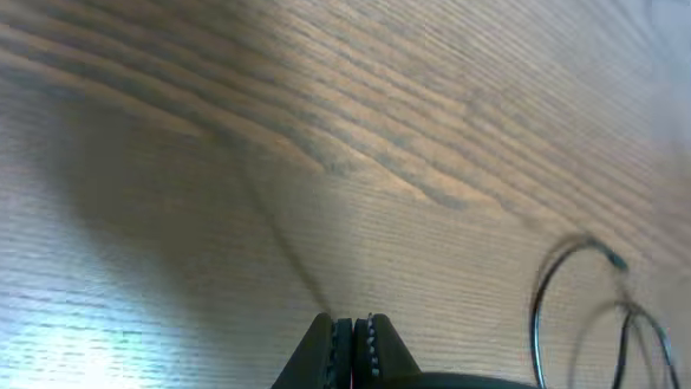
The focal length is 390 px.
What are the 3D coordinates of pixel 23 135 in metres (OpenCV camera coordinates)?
(-0.126, -0.023, 0.152)

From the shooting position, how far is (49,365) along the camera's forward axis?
0.15 meters

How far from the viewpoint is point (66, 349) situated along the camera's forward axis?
0.15m

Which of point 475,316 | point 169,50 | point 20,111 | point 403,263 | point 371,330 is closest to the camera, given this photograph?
point 371,330

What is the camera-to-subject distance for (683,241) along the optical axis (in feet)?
1.26

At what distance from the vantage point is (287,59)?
0.20m

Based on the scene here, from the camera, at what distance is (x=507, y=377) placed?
26.6cm

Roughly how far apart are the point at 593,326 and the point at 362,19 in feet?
0.99

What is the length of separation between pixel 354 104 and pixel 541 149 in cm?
16.1

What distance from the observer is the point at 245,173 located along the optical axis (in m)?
0.19

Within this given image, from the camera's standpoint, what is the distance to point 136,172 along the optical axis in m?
0.17

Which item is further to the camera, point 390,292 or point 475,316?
point 475,316

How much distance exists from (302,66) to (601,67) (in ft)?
0.91

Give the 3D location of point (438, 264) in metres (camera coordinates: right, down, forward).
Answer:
(0.059, 0.044, 0.241)

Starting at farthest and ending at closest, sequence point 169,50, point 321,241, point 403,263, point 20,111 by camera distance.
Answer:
point 403,263 > point 321,241 > point 169,50 > point 20,111

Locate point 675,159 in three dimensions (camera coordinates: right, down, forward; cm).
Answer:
(33.5, -3.6, 38.0)

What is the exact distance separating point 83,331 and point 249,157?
0.10 meters

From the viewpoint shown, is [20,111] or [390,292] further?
[390,292]

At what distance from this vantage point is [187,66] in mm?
179

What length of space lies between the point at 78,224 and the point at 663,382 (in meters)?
0.49

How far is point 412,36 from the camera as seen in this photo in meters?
0.24

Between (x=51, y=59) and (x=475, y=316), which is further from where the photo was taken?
(x=475, y=316)

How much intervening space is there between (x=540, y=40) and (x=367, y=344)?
29.6 cm
